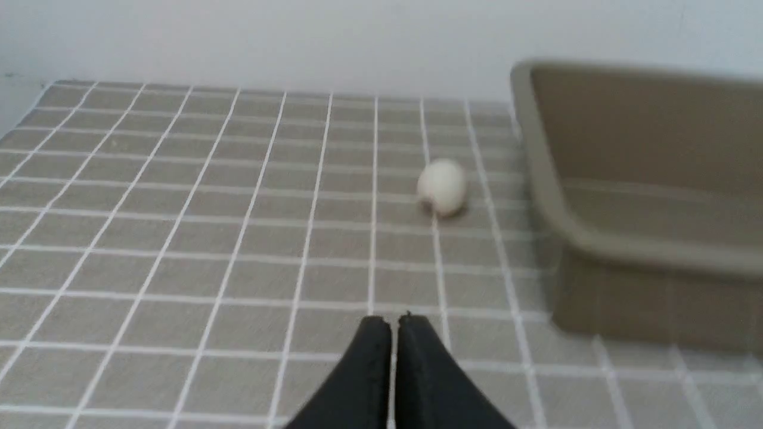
Input: distance from camera to the ball at (x=441, y=186)?
Output: 41.3 cm
Input: distance from camera to the box at (x=545, y=178)?
Output: 30.8 cm
Input: I need the width of the ball at (x=441, y=186).
Output: 4.0 cm
